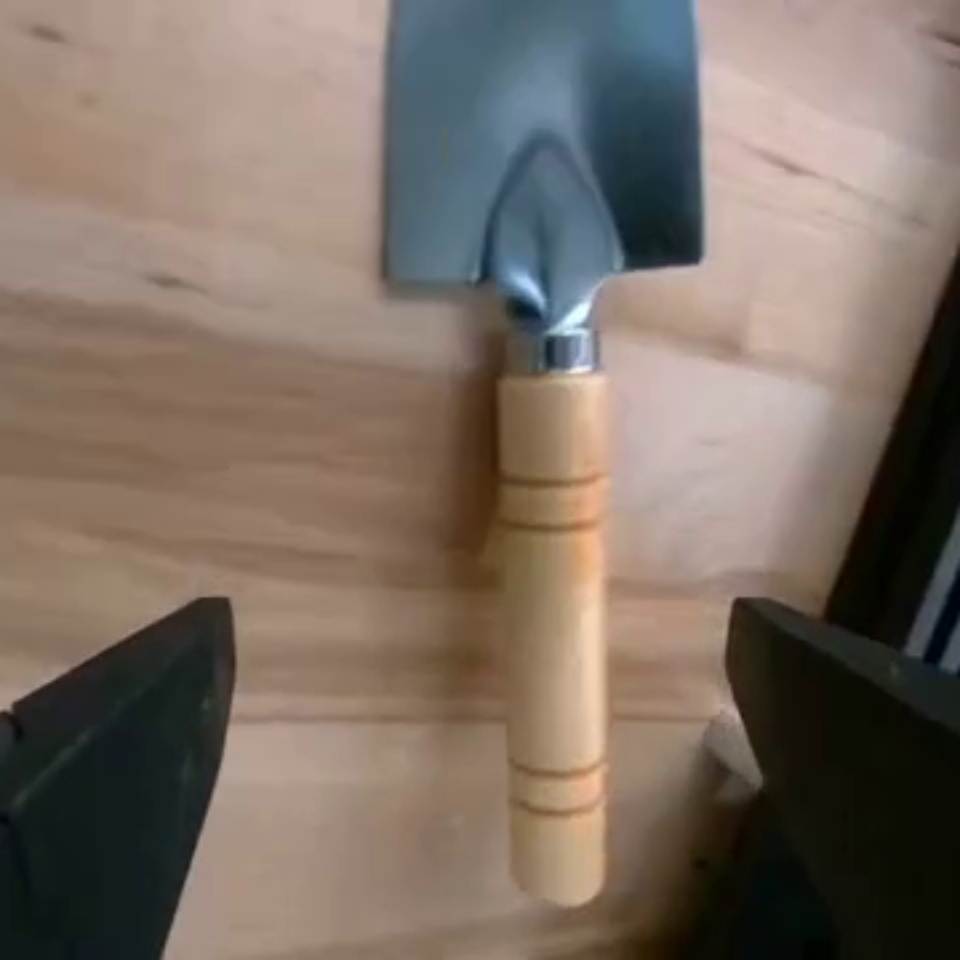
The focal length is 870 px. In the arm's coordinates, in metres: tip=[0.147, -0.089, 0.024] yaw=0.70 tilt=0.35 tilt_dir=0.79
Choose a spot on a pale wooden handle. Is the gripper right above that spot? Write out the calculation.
Pale wooden handle: at (553, 628)
Where the gripper would land: (401, 521)
Offset right in the image ≈ 0.019 m
Offset up in the image ≈ -0.015 m
Image right, in the arm's axes = (cos(yaw), sin(yaw)) = (cos(0.70), sin(0.70)) = (0.765, 0.644)
Image up, in the arm's axes = (-sin(yaw), cos(yaw)) = (-0.644, 0.765)
Move = offset right × image right + offset up × image up = 0.019 × (0.765, 0.644) + (-0.015) × (-0.644, 0.765) = (0.024, 0.001) m
Goal = tip + move = (0.147, -0.089) + (0.024, 0.001) = (0.171, -0.088) m
Distance to move = √(0.024² + 0.001²) = 0.024 m
Lined up (within 0.02 m)? 0.024 ≥ 0.02, so no
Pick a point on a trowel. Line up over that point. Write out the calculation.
Trowel: at (548, 401)
Where the gripper would land: (401, 521)
Offset right in the image ≈ 0.019 m
Offset up in the image ≈ 0.021 m
Image right, in the arm's axes = (cos(yaw), sin(yaw)) = (cos(0.70), sin(0.70)) = (0.765, 0.644)
Image up, in the arm's axes = (-sin(yaw), cos(yaw)) = (-0.644, 0.765)
Move = offset right × image right + offset up × image up = 0.019 × (0.765, 0.644) + 0.021 × (-0.644, 0.765) = (0.001, 0.028) m
Goal = tip + move = (0.147, -0.089) + (0.001, 0.028) = (0.148, -0.061) m
Distance to move = √(0.001² + 0.028²) = 0.028 m
Lined up before the move (within 0.02 m)? 0.028 ≥ 0.02, so no
